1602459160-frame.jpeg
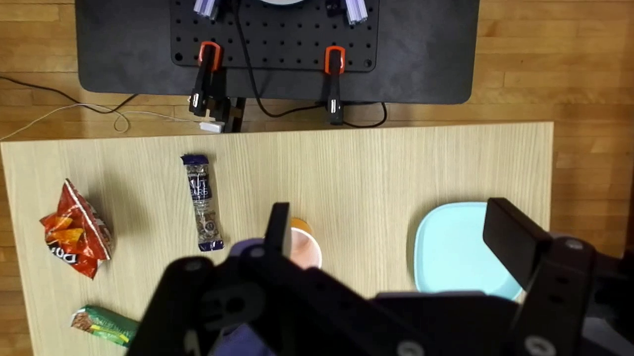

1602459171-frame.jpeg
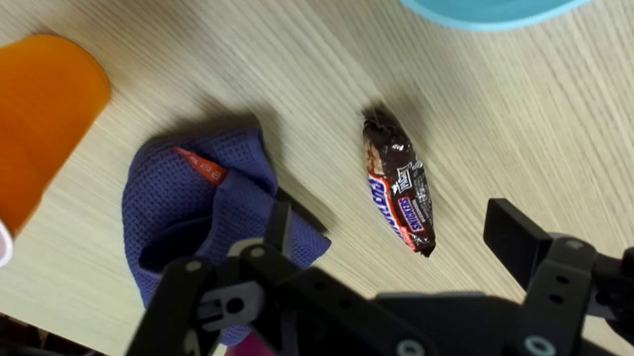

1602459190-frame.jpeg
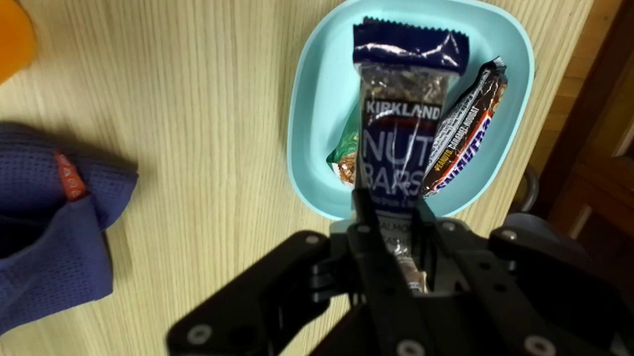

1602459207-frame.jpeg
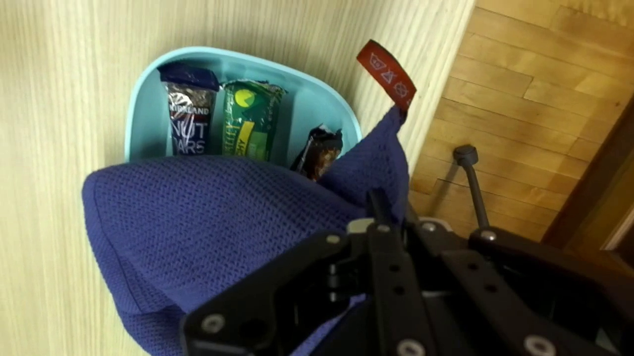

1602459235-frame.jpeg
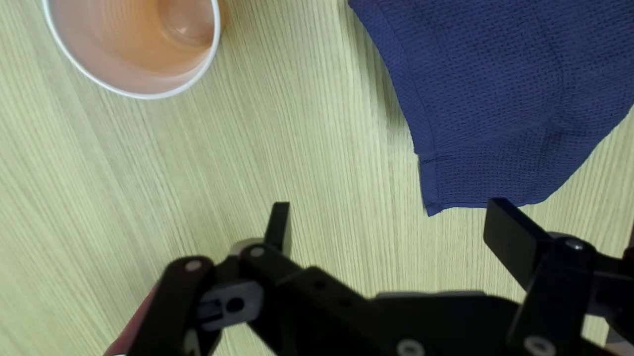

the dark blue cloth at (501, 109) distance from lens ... 29.4 cm.
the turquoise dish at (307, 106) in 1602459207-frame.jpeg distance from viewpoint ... 30.0 cm.
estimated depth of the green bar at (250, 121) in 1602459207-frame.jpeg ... 27.8 cm.
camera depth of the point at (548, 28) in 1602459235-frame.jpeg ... 27.5 cm.
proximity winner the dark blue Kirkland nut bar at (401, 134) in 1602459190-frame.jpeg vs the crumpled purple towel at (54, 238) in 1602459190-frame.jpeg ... The dark blue Kirkland nut bar.
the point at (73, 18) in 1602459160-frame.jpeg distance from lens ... 126.8 cm.
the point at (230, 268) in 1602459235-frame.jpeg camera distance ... 11.2 cm.
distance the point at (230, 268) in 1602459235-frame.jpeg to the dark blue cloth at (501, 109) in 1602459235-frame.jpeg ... 26.6 cm.
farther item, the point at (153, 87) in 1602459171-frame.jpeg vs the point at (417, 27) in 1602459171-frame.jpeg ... The point at (153, 87) in 1602459171-frame.jpeg.
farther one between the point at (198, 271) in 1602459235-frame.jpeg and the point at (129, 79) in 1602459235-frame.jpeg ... The point at (129, 79) in 1602459235-frame.jpeg.
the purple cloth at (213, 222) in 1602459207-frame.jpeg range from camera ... 18.9 cm.
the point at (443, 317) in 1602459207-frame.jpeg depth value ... 8.8 cm.
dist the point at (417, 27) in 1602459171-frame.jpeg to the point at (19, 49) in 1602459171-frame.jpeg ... 22.0 cm.
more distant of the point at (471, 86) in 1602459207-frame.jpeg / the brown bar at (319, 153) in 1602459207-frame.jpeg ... The point at (471, 86) in 1602459207-frame.jpeg.
